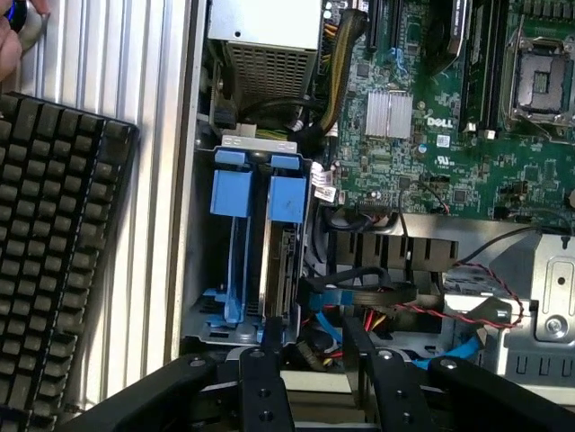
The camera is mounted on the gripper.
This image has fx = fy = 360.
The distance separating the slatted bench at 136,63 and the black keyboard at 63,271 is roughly 22.1cm.
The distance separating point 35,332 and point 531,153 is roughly 52.4cm.
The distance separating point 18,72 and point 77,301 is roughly 24.0cm.
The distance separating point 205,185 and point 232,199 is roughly 2.5cm.
